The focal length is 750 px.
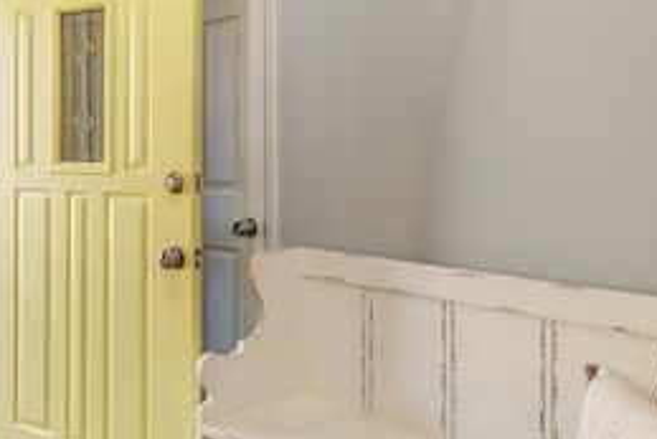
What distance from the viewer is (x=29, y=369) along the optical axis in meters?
2.36

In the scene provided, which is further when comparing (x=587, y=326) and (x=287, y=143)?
(x=287, y=143)

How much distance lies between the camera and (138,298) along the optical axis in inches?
85.0

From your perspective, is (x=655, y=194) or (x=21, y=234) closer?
(x=655, y=194)

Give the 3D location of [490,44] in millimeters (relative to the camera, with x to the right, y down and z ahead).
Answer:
(360, -408, 1876)

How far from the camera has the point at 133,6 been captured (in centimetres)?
215

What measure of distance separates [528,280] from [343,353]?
55cm

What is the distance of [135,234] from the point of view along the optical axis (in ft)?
7.06

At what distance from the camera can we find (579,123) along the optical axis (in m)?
1.75

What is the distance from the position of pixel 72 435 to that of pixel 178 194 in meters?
0.88

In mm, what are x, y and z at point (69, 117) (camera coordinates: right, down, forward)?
(-825, -324, 2293)

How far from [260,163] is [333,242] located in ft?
1.24

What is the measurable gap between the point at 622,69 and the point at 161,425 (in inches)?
57.7

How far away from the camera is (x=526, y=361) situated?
1.77 metres

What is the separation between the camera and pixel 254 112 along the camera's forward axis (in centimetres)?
237

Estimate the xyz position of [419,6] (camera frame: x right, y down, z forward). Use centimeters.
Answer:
(21, -54, 199)

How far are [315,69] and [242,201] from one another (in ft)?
1.62

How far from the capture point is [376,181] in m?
2.08

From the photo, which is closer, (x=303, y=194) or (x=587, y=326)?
(x=587, y=326)

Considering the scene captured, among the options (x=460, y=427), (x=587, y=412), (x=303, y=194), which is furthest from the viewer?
(x=303, y=194)

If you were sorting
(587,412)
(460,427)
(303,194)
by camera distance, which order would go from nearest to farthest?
1. (587,412)
2. (460,427)
3. (303,194)

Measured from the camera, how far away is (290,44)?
2275mm

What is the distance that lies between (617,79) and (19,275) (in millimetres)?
1799
